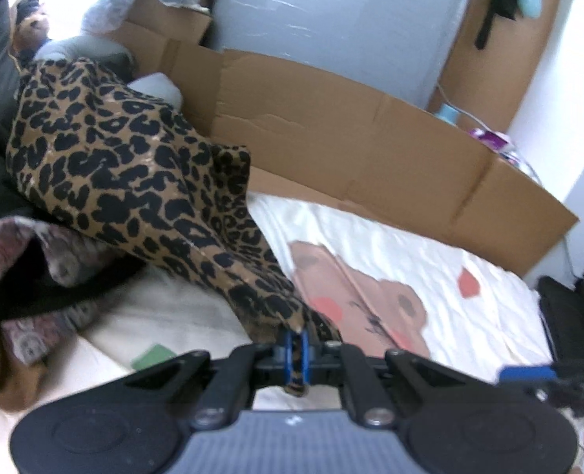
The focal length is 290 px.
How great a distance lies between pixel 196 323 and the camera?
0.258 m

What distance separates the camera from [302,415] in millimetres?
59

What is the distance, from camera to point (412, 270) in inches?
15.73

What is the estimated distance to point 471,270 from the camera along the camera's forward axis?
435 millimetres

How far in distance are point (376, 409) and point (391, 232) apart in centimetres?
42.7

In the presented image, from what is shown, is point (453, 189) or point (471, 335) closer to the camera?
point (471, 335)

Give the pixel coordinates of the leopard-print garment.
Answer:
(140,175)

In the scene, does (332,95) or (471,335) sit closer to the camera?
(471,335)

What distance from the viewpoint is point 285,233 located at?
14.88 inches

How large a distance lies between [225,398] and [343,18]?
51.6 centimetres

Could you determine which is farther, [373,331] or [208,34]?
[208,34]

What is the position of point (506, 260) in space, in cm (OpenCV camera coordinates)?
(42.7, 3.6, 46.8)

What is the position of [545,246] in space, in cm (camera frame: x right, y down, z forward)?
(48.7, 0.1, 40.7)

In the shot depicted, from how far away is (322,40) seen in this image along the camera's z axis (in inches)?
15.99

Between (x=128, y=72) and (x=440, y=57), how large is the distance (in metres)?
0.539

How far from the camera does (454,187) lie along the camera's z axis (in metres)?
0.443

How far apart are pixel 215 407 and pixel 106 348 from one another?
212 millimetres

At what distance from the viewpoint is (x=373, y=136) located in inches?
17.52
